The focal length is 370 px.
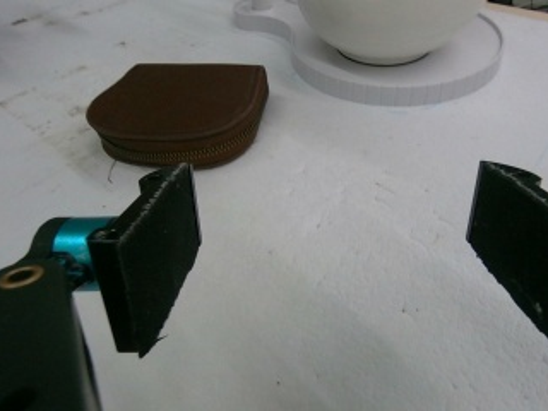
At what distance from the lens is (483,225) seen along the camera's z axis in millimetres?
99

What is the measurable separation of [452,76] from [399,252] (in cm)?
14.9

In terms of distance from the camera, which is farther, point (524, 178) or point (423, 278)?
point (423, 278)

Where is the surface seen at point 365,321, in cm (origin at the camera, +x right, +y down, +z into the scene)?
(3.8, 4.8, 15.0)

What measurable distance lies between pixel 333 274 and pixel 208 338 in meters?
0.06

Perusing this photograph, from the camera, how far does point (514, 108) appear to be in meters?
0.23

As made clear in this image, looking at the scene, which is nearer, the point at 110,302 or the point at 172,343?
the point at 110,302

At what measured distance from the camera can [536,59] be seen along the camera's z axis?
10.74 inches

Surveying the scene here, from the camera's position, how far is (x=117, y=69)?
33.5 cm

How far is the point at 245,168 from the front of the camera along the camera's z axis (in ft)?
0.74

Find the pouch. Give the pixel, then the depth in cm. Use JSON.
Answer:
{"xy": [180, 107], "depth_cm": 22.7}

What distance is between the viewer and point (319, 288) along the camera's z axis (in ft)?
0.54

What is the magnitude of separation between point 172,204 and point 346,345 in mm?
92

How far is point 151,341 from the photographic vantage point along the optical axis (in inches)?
3.28

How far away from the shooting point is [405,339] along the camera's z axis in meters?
0.14

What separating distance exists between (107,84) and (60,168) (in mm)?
104

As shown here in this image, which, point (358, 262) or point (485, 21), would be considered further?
point (485, 21)

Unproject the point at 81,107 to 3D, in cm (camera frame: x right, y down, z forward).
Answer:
(-14.7, -7.6, 29.7)
